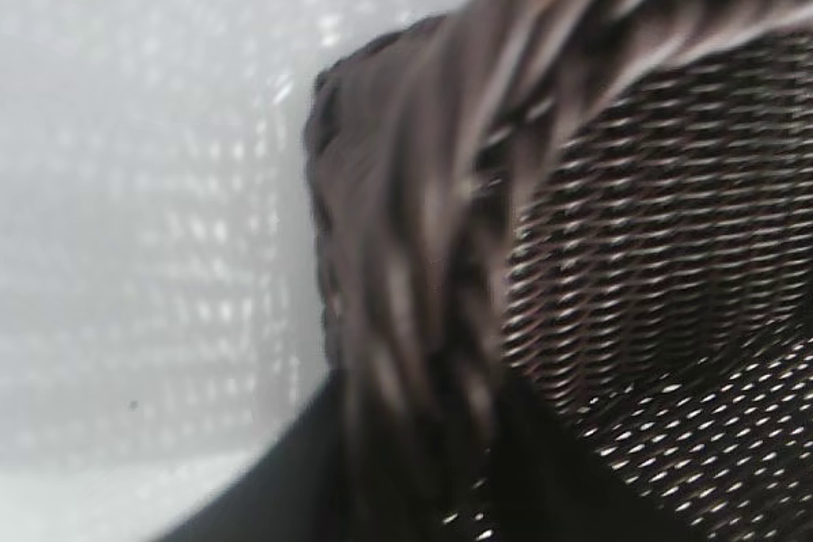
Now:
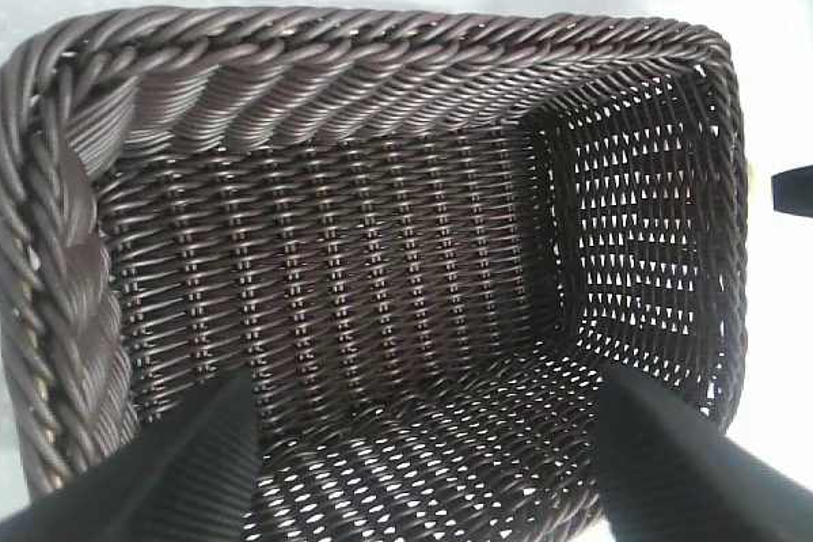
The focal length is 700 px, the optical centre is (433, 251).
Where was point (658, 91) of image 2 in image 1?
out of view
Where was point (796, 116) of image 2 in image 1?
out of view
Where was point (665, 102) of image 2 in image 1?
out of view
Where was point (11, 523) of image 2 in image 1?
on the gripper
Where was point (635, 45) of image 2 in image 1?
out of view
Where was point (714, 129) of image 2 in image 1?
out of view
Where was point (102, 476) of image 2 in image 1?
on the gripper
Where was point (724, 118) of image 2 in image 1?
out of view
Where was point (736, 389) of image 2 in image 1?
out of view
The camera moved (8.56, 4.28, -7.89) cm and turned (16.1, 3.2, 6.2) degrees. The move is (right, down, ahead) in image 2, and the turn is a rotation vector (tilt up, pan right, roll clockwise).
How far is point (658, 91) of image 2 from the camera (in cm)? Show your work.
In image 1: out of view, so can't triangulate
Depth by eye ≈ 32.0 cm
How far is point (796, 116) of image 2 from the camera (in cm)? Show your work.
In image 1: out of view, so can't triangulate
Depth by eye ≈ 51.0 cm
